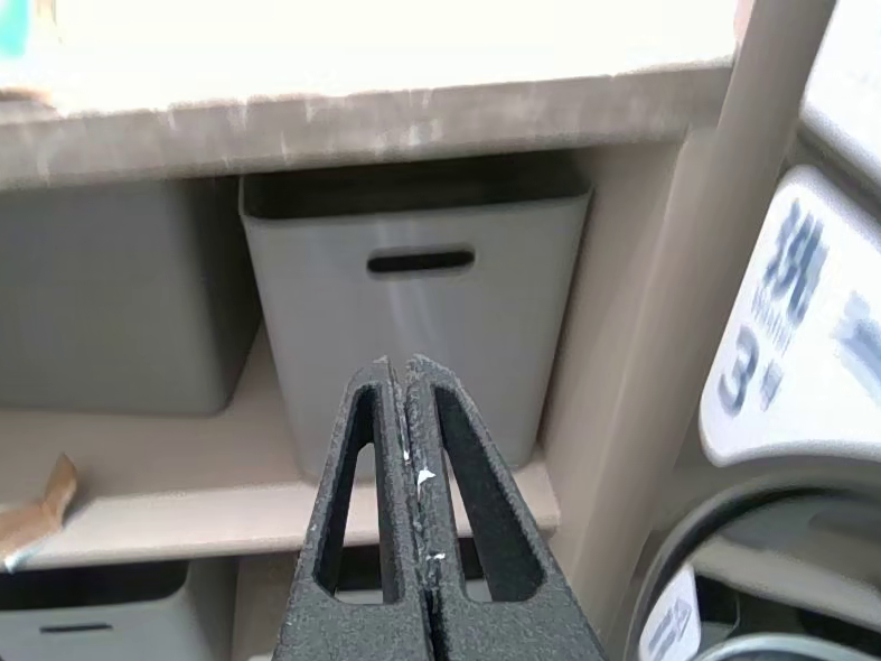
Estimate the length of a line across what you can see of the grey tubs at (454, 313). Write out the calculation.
Real size ≈ 23.4 cm
Edges: (267, 329), (565, 305)
Size in the image = √((565 − 267)² + (329 − 305)²) = 299 px
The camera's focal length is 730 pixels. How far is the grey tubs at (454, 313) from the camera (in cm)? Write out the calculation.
Distance from the camera = focal length × real size ÷ size in the image = 730 × 23.4 ÷ 299 = 57.1 cm
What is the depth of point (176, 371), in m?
0.75
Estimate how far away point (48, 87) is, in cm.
35.6
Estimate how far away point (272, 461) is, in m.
0.75
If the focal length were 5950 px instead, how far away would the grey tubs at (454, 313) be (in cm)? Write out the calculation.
Distance from the camera = focal length × real size ÷ size in the image = 5950 × 23.4 ÷ 299 = 465.7 cm
